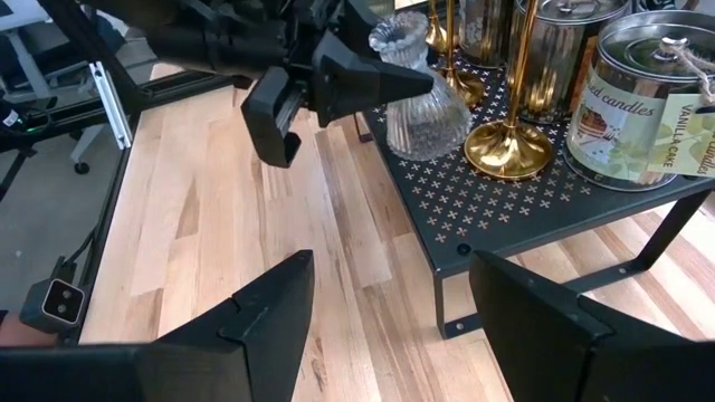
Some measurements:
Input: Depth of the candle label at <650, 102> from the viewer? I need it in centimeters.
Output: 20.2 centimeters
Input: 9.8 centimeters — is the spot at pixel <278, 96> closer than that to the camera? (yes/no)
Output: No
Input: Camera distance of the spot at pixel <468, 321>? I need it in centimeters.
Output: 34.9 centimeters
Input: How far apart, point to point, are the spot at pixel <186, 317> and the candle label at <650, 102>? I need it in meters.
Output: 0.455 meters
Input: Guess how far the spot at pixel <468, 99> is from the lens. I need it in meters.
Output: 0.337 meters
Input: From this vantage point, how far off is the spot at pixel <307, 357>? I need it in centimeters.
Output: 35.5 centimeters
